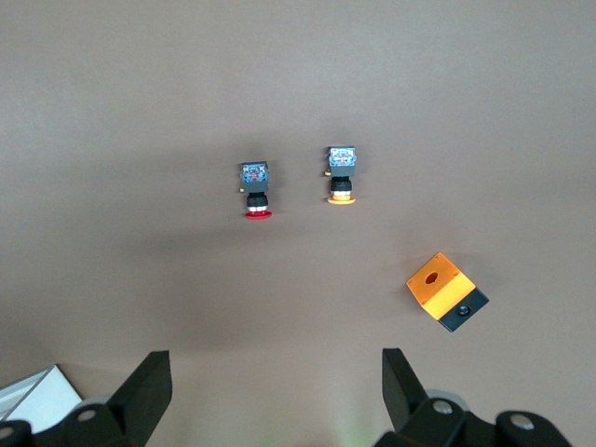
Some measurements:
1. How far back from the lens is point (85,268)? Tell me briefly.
Point (85,268) sits 54.3 centimetres from the camera.
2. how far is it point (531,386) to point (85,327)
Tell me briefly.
The real-world distance between point (531,386) and point (85,327) is approximately 76.8 centimetres.
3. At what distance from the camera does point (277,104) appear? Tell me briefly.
The estimated depth of point (277,104) from the camera is 47.9 centimetres.
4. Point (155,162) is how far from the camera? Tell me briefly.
From where the picture was taken, point (155,162) is about 49.8 centimetres away.
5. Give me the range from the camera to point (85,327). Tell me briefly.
Point (85,327) appears at a camera distance of 57.3 centimetres.
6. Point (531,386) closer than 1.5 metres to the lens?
yes
